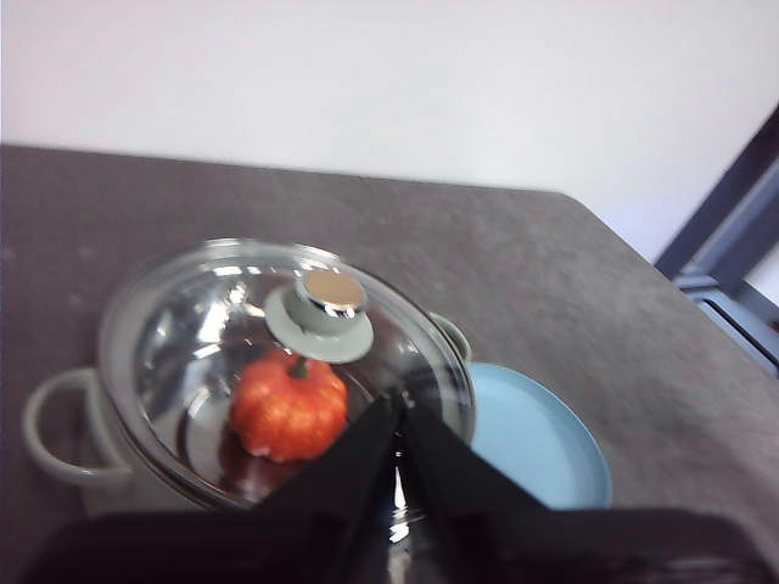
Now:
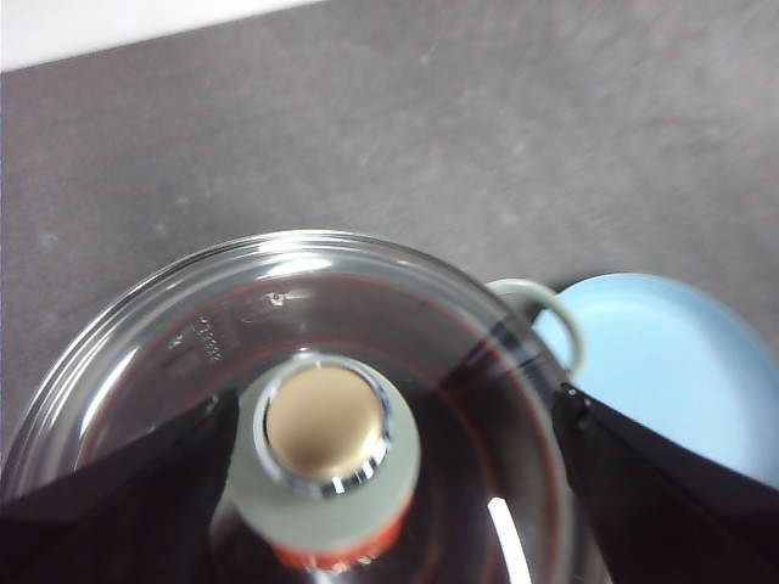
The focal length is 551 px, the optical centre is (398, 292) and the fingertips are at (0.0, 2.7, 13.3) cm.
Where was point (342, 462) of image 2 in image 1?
[336, 304]
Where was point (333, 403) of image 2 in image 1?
[336, 284]
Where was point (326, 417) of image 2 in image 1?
[331, 287]
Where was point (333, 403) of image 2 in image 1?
[336, 284]
